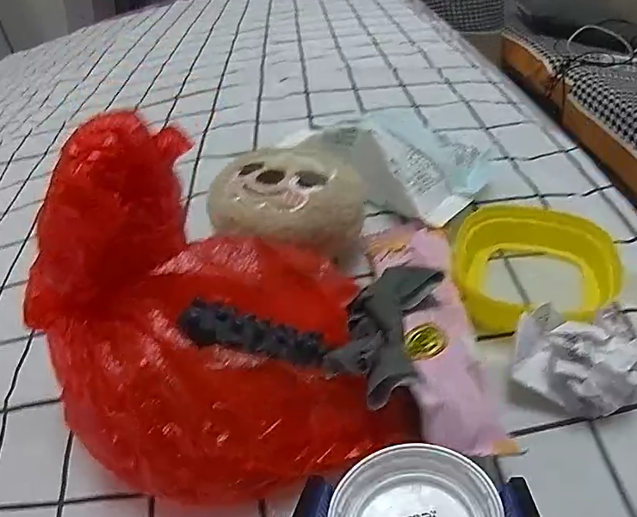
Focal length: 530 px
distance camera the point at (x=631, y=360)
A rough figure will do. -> 15 centimeters
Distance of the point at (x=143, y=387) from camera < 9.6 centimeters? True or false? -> False
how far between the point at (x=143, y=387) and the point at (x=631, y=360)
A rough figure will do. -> 15 centimeters
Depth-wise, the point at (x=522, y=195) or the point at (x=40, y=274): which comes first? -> The point at (x=40, y=274)
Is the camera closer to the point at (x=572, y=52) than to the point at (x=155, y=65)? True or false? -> False
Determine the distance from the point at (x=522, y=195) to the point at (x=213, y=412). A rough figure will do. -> 21 centimeters
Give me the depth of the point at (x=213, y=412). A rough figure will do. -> 14 centimeters
